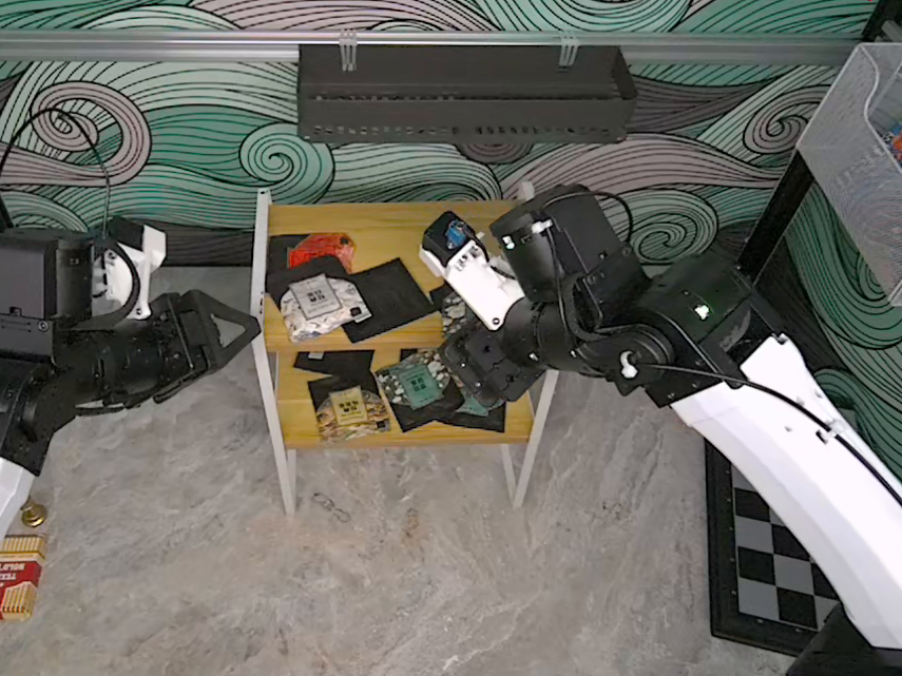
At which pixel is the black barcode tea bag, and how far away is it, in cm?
(344, 374), 90.1 cm
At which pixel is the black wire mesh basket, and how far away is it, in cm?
(359, 93), 97.1 cm
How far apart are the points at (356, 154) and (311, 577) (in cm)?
59.0
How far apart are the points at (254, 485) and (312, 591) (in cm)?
15.9
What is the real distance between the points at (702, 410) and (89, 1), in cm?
85.8
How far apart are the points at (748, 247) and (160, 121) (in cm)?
94.0
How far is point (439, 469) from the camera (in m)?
1.005
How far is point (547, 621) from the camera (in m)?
0.875
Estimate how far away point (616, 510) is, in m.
0.966
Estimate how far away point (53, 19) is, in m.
0.967
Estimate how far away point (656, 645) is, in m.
0.857
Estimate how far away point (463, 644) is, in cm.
85.9
